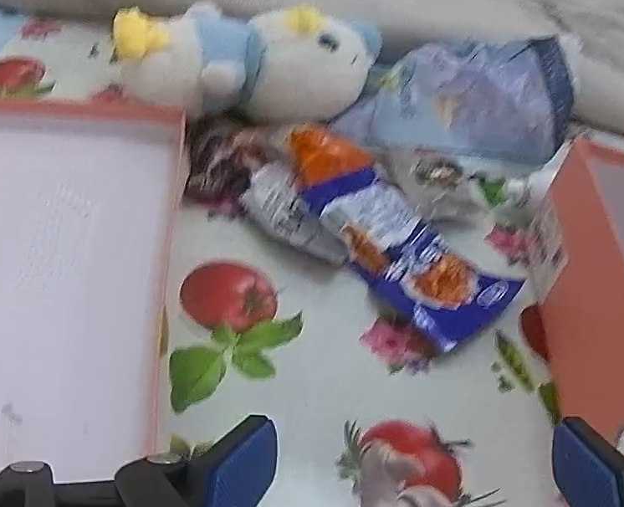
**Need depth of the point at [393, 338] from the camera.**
17.0 inches

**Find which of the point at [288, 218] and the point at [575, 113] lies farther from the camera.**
the point at [575, 113]

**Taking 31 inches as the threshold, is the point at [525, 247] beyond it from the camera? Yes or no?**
no

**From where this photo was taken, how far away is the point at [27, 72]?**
22.5 inches

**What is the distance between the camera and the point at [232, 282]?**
17.2 inches

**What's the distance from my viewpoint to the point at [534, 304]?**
19.1 inches

